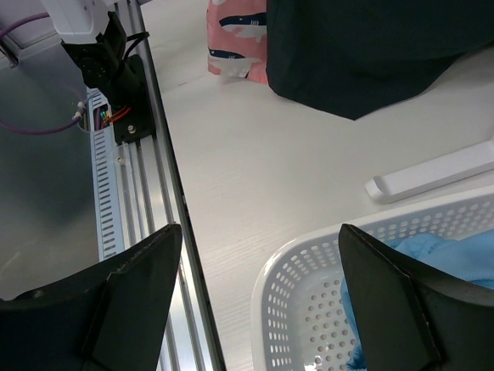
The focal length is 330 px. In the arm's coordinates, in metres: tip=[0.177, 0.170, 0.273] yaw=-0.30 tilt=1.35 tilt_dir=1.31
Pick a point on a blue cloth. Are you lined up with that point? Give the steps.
Blue cloth: pixel (492, 260)
Going straight down, the gripper lands at: (306, 310)
Error right in the image ≈ 0.144 m
Error up in the image ≈ 0.010 m
Image right, in the arm's axes = (cos(yaw), sin(yaw)) = (cos(-0.30), sin(-0.30)) = (0.955, -0.296)
Image up, in the arm's axes = (-sin(yaw), cos(yaw)) = (0.296, 0.955)
Move = error right × image right + error up × image up = 0.144 × (0.955, -0.296) + 0.010 × (0.296, 0.955) = (0.140, -0.033) m
New position = tip + move = (0.177, 0.170) + (0.140, -0.033) = (0.317, 0.137) m
Distance to move = √(0.140² + (-0.033)²) = 0.144 m
Lined up (within 0.02 m)? 0.144 ≥ 0.02, so no
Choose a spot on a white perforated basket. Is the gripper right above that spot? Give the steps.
White perforated basket: pixel (302, 334)
Going straight down, the gripper lands at: (306, 310)
Error right in the image ≈ -0.006 m
Error up in the image ≈ -0.025 m
Image right, in the arm's axes = (cos(yaw), sin(yaw)) = (cos(-0.30), sin(-0.30)) = (0.955, -0.296)
Image up, in the arm's axes = (-sin(yaw), cos(yaw)) = (0.296, 0.955)
Move = error right × image right + error up × image up = -0.006 × (0.955, -0.296) + (-0.025) × (0.296, 0.955) = (-0.013, -0.022) m
New position = tip + move = (0.177, 0.170) + (-0.013, -0.022) = (0.164, 0.148) m
Distance to move = √((-0.013)² + (-0.022)²) = 0.026 m
Lined up (within 0.02 m)? 0.026 ≥ 0.02, so no
